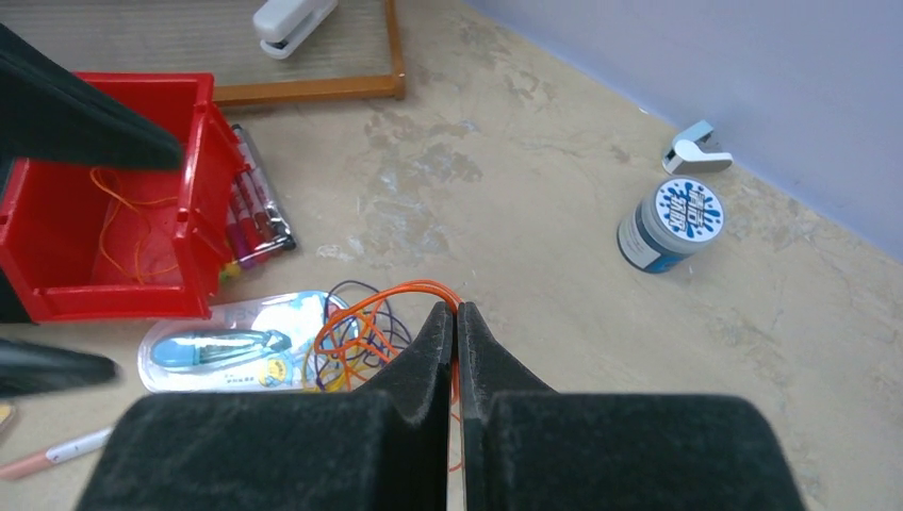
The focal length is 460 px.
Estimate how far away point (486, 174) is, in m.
0.452
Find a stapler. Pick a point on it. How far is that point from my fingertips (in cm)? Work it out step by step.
Where the fingertips would meet: at (455, 310), depth ≈ 15.0 cm
Stapler: at (694, 157), depth ≈ 45.2 cm
Forward = object depth - fingertip depth = 45.2 - 15.0 = 30.2 cm
Right of the fingertips ≈ 23.2 cm
Down from the fingertips ≈ -11.9 cm
Distance = √(forward² + right² + down²) = √(30.2² + 23.2² + (-11.9)²) = 39.9 cm
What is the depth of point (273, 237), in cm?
39.3
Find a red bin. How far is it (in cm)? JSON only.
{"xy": [70, 286], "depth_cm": 31.9}
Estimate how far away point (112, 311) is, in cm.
32.6
